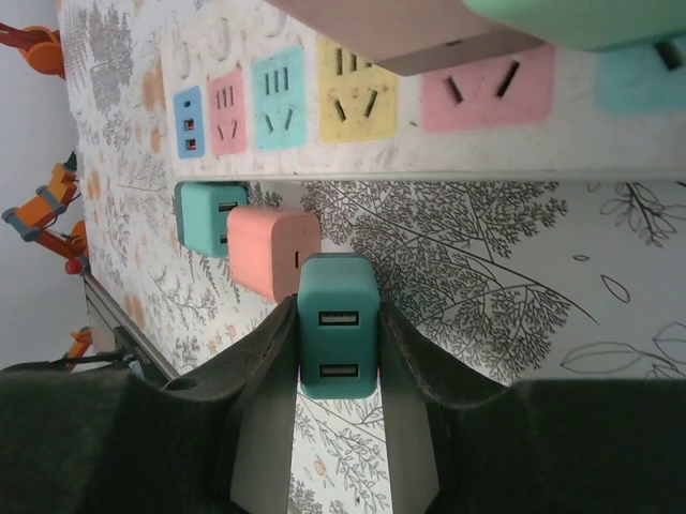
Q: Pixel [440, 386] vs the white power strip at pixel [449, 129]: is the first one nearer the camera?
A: yes
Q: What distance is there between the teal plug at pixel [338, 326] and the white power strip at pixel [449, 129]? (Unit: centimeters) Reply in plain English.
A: ~6.6 centimetres
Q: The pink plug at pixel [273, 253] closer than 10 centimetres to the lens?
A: no
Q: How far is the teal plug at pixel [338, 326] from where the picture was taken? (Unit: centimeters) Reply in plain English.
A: Roughly 13.2 centimetres from the viewpoint.
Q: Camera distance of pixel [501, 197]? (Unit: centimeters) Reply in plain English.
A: Roughly 12.9 centimetres.
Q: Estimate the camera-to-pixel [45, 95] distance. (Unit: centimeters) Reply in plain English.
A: I'd say 60.6 centimetres.
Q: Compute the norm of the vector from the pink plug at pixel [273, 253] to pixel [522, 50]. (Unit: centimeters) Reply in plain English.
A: approx 12.4 centimetres
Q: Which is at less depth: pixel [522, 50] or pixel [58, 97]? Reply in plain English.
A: Pixel [522, 50] is closer to the camera.
